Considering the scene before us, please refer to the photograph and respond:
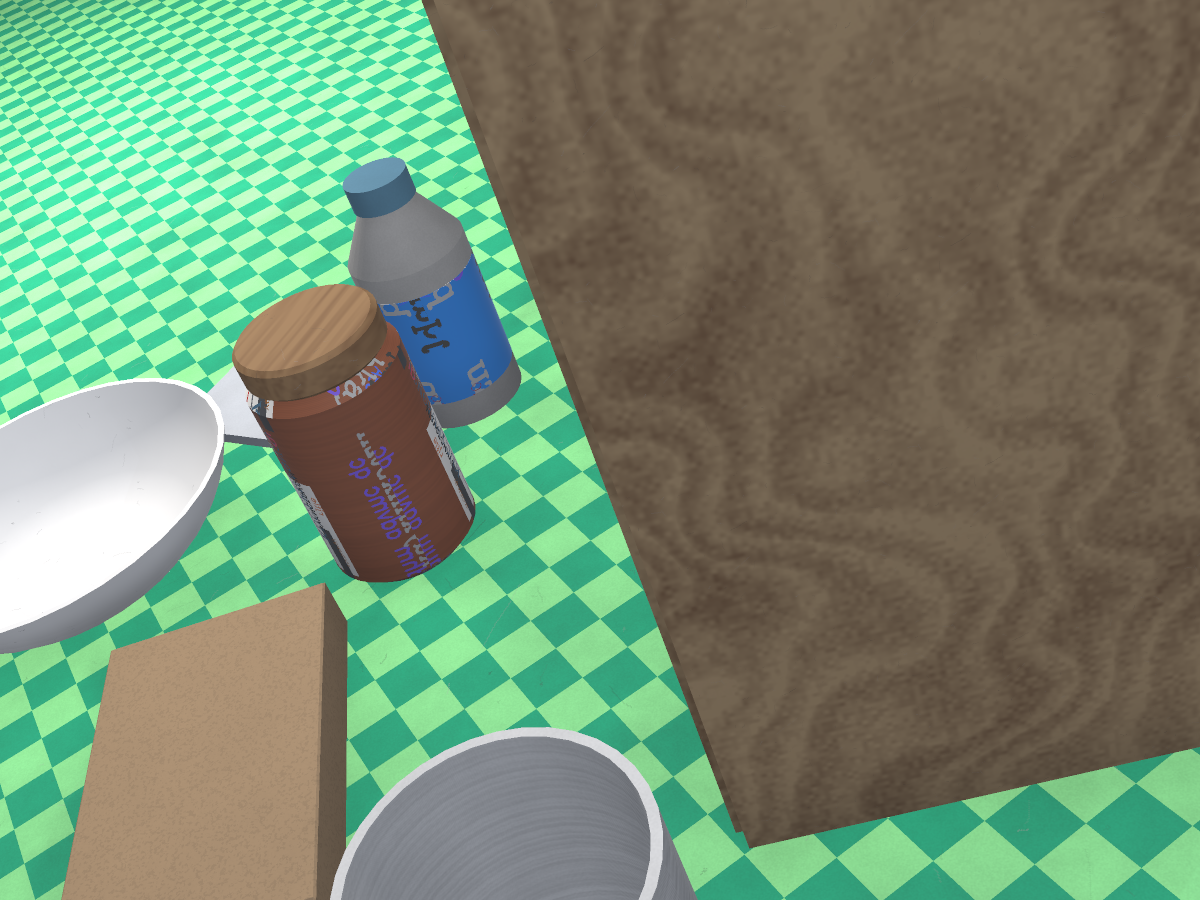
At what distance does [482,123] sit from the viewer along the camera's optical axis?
294mm

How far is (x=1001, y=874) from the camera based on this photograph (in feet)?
1.373

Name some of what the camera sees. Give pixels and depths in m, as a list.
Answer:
- bottle (430, 293): 0.634 m
- bowl (100, 502): 0.710 m

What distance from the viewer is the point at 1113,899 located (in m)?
0.403

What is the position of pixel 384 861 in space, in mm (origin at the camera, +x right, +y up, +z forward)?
(-55, -106, 361)

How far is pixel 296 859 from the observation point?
467mm

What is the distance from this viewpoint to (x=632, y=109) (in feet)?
0.963

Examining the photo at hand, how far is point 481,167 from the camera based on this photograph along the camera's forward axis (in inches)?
35.22

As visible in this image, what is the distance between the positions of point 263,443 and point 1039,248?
480 mm

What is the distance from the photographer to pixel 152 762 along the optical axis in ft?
1.714

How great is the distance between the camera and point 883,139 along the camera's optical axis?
301 mm

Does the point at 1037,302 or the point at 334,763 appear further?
the point at 334,763

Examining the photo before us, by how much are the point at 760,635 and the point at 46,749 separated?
1.130 feet

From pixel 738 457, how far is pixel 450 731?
223 millimetres

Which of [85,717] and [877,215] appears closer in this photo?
[877,215]

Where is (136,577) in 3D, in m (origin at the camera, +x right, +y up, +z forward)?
(-0.197, -0.054, 0.597)

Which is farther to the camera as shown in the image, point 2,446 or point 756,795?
point 2,446

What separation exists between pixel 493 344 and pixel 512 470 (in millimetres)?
66
